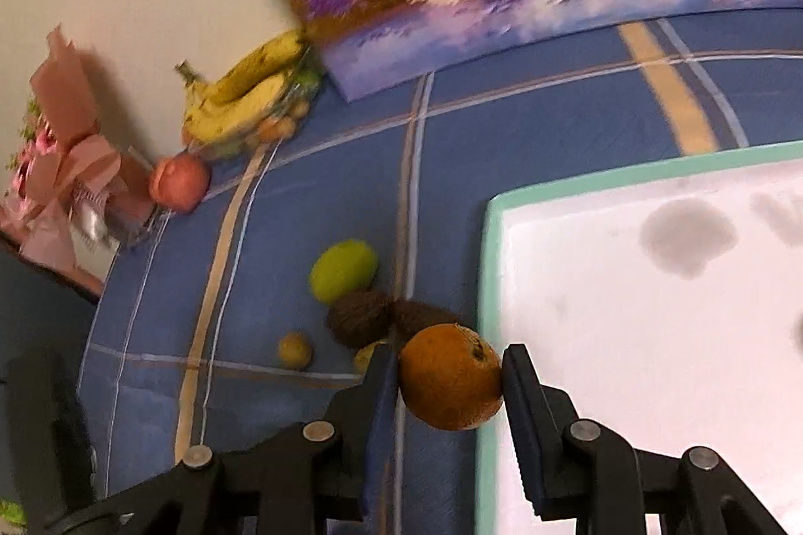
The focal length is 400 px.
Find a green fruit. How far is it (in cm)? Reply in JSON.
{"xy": [347, 267], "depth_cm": 25.9}
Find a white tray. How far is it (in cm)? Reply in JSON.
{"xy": [685, 297], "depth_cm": 18.7}
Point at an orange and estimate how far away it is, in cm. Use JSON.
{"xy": [449, 371], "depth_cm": 11.0}
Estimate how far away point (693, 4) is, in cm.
27.2
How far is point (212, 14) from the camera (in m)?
0.384
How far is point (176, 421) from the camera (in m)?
0.298
